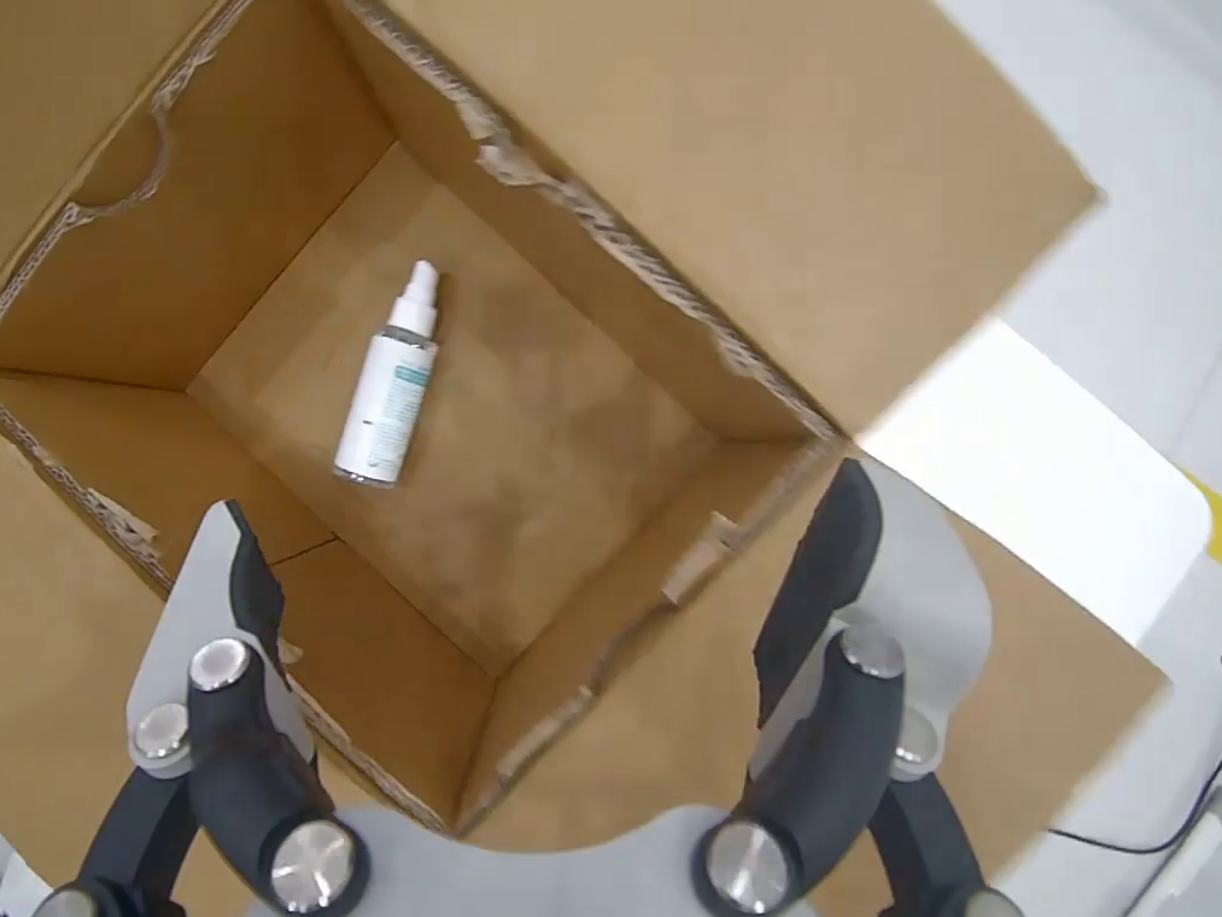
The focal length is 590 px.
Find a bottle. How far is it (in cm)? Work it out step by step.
Location: (401, 356)
Endpoints: (361, 483), (429, 263)
Span in the image = √((429 - 361)² + (483 - 263)²) = 230 px
Actual span ≈ 14.3 cm
Distance from the camera = focal length · actual span / span in the image = 590 · 14.3 / 230 = 36.7 cm
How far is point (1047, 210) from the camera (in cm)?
20.0
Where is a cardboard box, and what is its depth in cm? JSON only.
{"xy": [133, 144], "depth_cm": 24.1}
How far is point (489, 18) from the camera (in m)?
0.215
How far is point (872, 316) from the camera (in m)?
0.213
